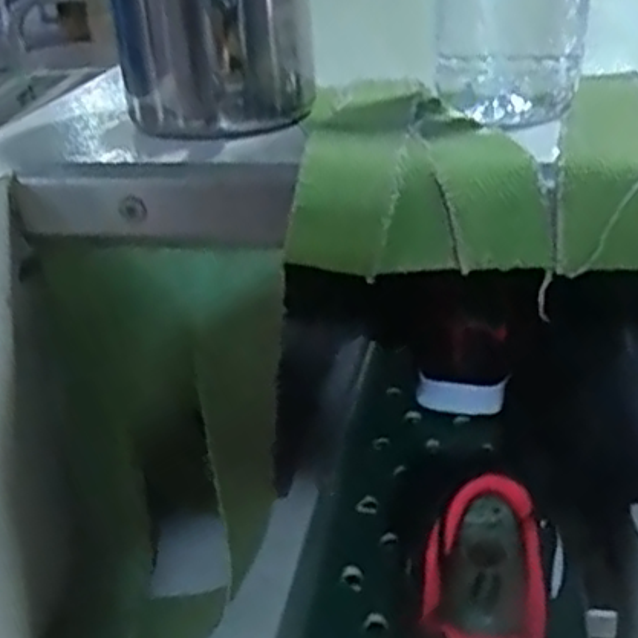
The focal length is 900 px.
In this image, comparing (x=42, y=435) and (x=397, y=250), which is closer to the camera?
(x=397, y=250)

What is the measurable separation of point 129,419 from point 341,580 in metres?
0.159

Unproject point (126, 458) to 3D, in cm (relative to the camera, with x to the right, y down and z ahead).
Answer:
(-9.6, 6.9, 44.7)

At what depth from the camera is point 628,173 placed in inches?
12.56

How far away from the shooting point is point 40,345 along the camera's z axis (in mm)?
391

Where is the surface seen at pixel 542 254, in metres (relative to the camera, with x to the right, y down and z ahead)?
(0.082, -0.024, 0.334)

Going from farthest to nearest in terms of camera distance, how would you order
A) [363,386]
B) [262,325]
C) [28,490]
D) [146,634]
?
[363,386] > [28,490] > [146,634] > [262,325]

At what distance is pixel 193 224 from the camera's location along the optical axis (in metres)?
0.377

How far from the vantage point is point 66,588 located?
1.549ft

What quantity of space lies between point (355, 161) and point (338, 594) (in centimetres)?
26.4

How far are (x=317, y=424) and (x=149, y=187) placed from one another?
24.4 cm

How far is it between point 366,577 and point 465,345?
0.616ft

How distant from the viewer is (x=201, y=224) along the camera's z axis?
1.247 ft

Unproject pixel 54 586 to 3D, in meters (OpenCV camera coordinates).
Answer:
(-0.139, 0.141, 0.473)

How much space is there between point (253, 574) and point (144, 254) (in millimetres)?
167

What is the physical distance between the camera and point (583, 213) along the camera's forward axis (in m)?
0.323

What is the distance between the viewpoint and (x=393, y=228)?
12.92 inches

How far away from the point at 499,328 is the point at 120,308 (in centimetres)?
32.7

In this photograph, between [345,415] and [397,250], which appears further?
[345,415]

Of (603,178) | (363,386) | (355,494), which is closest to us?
(603,178)

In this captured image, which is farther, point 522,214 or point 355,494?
point 355,494

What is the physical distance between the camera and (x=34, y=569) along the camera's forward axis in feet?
1.535

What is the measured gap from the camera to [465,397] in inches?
25.16
